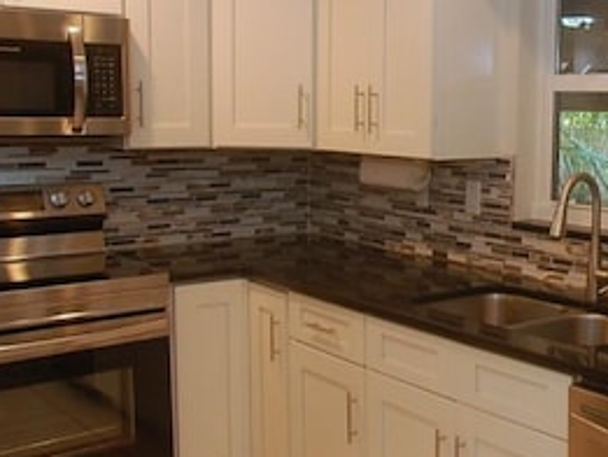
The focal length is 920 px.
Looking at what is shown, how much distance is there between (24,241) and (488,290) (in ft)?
5.09

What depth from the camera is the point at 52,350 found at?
285cm

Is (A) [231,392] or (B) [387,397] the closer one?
(B) [387,397]

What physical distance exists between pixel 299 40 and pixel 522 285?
3.86 feet

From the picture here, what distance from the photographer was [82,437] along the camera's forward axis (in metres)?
2.97

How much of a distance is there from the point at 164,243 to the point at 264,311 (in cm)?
64

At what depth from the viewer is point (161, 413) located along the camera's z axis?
3.08 metres

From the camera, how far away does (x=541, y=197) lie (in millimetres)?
3024

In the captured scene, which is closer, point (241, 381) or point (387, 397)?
point (387, 397)

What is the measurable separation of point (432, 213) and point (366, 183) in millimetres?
289

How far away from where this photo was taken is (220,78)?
3291mm

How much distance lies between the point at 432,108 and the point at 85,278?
118cm

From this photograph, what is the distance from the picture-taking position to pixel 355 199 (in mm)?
3710

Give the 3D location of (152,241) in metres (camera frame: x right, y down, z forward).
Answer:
(-0.55, 0.05, 3.58)

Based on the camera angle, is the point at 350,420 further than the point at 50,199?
No

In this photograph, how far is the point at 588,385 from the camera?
197 cm

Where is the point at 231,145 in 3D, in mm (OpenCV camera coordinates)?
(-246, -295, 3328)

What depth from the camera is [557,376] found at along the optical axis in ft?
6.77

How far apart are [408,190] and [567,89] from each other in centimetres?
73

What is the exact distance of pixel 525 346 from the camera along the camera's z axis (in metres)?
2.15

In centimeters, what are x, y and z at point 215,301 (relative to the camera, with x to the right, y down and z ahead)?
(-29, 24, 317)
